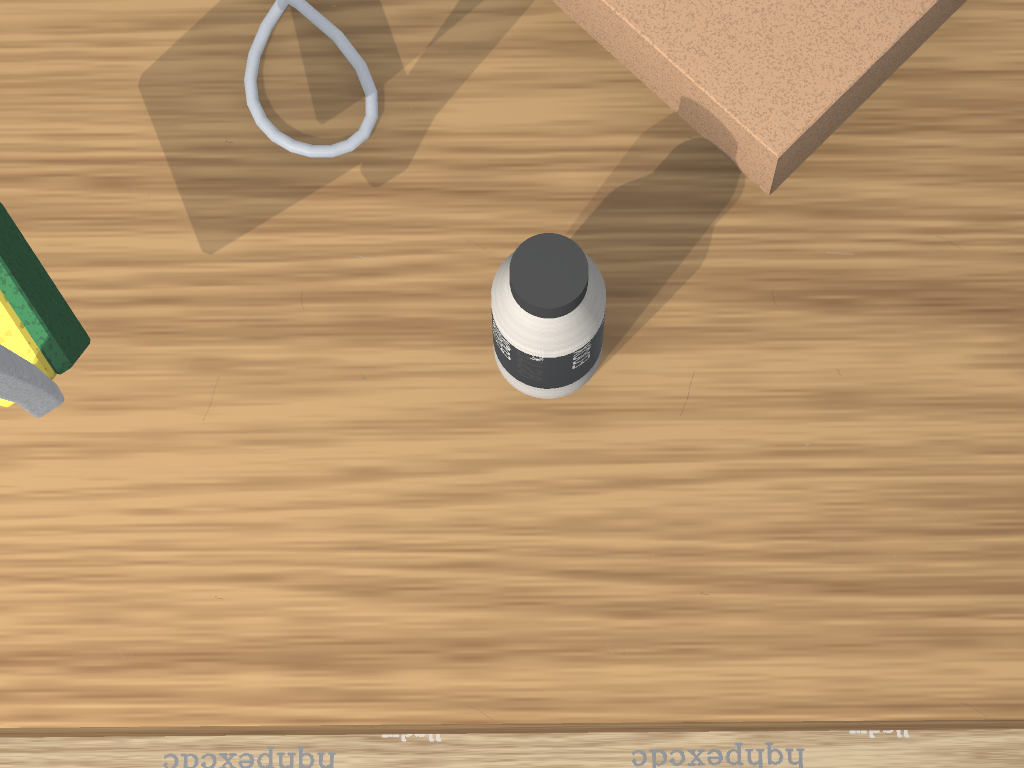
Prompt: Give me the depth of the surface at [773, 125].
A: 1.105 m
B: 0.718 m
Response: A

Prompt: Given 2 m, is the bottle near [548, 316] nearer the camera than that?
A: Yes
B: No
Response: A

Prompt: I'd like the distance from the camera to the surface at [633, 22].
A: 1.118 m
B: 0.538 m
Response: A

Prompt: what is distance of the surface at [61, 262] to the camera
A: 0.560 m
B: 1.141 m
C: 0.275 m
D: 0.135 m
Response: B

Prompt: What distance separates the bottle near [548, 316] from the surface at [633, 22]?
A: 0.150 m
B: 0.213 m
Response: A

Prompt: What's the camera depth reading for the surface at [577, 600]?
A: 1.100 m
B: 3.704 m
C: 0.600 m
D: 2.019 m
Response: A

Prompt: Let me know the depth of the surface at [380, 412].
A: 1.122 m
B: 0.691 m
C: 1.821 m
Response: A

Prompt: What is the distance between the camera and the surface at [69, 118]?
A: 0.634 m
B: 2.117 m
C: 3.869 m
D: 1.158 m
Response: D

